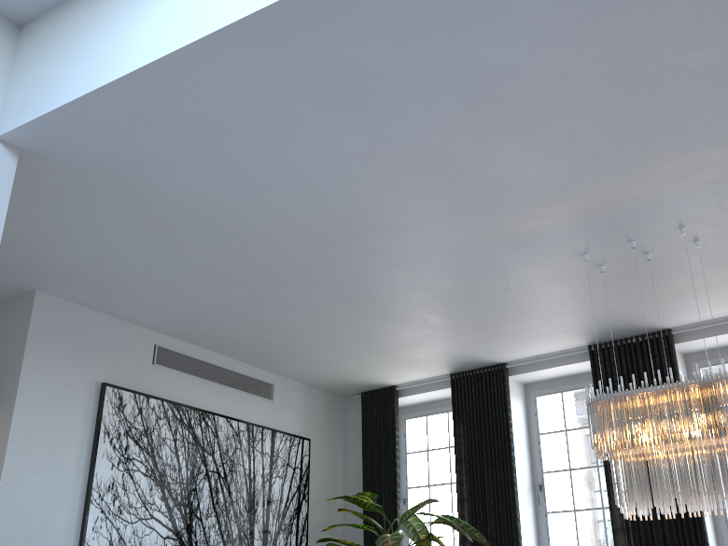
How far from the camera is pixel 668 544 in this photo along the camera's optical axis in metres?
6.39

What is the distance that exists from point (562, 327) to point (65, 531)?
4036 millimetres

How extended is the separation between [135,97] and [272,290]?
2502 millimetres

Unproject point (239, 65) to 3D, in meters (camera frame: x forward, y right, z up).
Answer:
(3.53, -0.54, 0.90)

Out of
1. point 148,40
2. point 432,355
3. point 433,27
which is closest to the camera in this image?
point 433,27

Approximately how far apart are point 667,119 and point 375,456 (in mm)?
5334

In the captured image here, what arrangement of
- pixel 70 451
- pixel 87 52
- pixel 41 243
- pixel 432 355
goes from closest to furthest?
1. pixel 87 52
2. pixel 41 243
3. pixel 70 451
4. pixel 432 355

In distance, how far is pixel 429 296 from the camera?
6146 millimetres

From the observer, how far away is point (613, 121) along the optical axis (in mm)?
3949

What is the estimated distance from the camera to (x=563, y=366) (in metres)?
7.49

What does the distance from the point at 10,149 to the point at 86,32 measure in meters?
0.73

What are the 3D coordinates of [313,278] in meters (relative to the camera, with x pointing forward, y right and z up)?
(5.82, -0.36, -0.04)

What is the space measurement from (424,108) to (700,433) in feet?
8.55

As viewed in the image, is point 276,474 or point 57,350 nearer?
point 57,350

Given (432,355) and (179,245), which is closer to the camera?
(179,245)

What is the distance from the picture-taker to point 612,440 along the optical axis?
5.02 meters

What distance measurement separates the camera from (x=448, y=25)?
3282mm

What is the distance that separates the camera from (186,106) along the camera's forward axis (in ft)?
12.5

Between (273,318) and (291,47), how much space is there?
3482mm

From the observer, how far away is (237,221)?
496cm

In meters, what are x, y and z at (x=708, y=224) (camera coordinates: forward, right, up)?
(5.01, 2.08, 0.30)

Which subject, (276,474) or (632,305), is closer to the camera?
(632,305)

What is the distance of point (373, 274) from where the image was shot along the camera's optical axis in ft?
18.9
